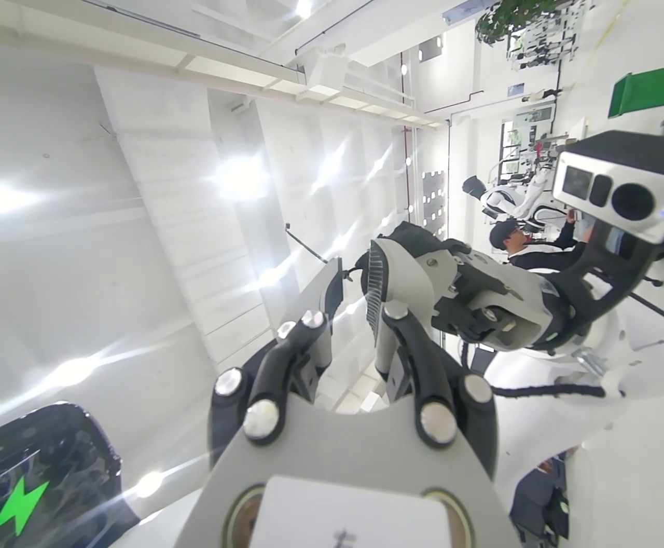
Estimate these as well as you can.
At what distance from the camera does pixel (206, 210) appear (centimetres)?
~284.3 centimetres
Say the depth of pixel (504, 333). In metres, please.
~0.176 metres
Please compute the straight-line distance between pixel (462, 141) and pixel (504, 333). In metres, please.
~7.156 metres
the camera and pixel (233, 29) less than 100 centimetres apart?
nope
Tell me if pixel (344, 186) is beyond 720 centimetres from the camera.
nope
